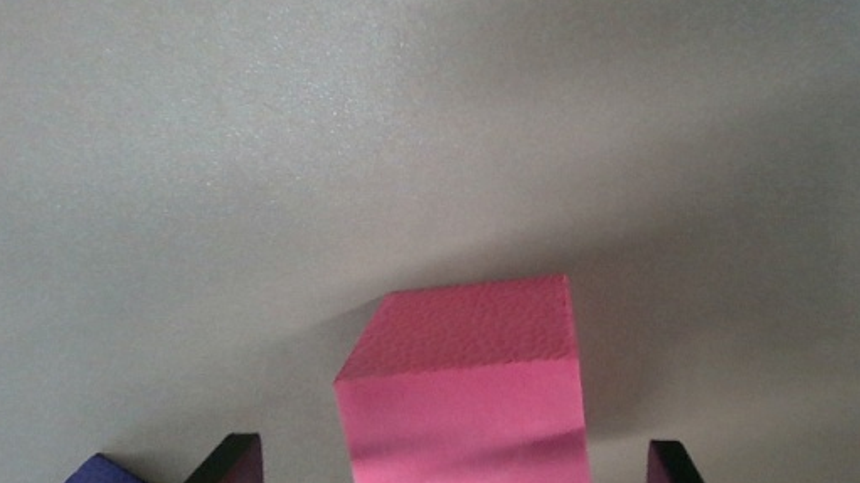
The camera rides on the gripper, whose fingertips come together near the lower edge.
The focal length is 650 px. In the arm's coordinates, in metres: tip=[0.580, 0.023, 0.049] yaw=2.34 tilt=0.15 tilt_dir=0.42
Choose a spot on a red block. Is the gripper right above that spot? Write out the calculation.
Red block: at (467, 446)
Spot straight below the gripper: (455, 472)
Gap right in the image ~ 0.003 m
Gap up in the image ~ 0.008 m
Image right, in the arm's axes = (cos(yaw), sin(yaw)) = (cos(2.34), sin(2.34)) = (-0.696, 0.718)
Image up, in the arm's axes = (-sin(yaw), cos(yaw)) = (-0.718, -0.696)
Move = gap right * image right + gap up * image up = 0.003 * (-0.696, 0.718) + 0.008 * (-0.718, -0.696) = (-0.008, -0.003) m
Target = tip + move = (0.580, 0.023) + (-0.008, -0.003) = (0.572, 0.020) m
Length of the move = sqrt((-0.008)**2 + (-0.003)**2) = 0.009 m
Lined up (within 0.02 m)? 0.009 < 0.02, so yes
